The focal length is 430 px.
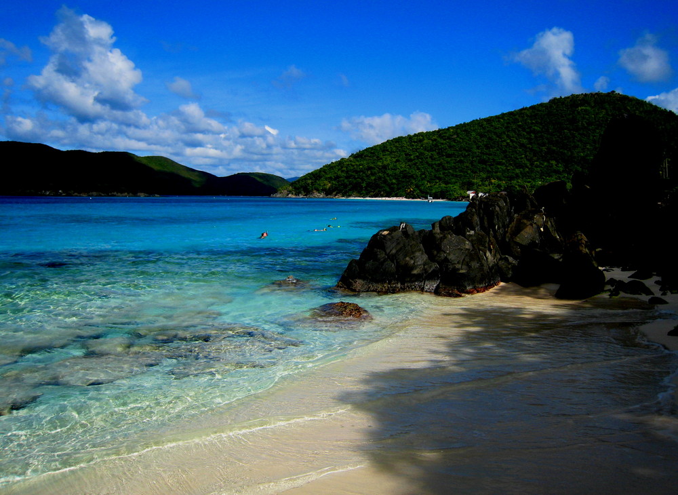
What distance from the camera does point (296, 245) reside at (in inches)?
944

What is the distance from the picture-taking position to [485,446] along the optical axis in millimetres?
3859

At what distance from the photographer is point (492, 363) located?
241 inches

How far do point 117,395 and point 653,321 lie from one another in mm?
8892

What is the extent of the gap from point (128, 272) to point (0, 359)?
8.38 metres

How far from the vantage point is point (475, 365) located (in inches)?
239

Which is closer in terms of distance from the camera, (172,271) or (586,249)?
(586,249)

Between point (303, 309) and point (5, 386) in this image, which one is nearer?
point (5, 386)

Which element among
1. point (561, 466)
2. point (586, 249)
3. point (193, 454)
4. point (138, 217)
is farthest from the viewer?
point (138, 217)

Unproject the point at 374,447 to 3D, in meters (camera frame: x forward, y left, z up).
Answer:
(4.00, -0.33, -1.87)

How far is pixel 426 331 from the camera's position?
8.15 m

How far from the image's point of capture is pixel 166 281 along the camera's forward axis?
44.4ft

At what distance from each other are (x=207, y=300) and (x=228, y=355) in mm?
4508

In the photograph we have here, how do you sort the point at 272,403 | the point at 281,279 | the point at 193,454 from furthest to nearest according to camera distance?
the point at 281,279 → the point at 272,403 → the point at 193,454

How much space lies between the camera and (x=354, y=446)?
4.06 m

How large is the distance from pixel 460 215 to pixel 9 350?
12100 millimetres

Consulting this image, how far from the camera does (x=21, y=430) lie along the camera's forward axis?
15.2ft

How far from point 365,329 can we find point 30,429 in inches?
212

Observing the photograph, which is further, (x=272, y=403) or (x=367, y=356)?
(x=367, y=356)

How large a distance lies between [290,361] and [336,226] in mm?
32071

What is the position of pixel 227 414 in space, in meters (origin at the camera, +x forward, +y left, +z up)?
(4.90, 1.28, -1.92)

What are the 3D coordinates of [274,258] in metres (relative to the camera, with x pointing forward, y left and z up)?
(19.16, 2.87, -0.47)

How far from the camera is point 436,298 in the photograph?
11.3 metres
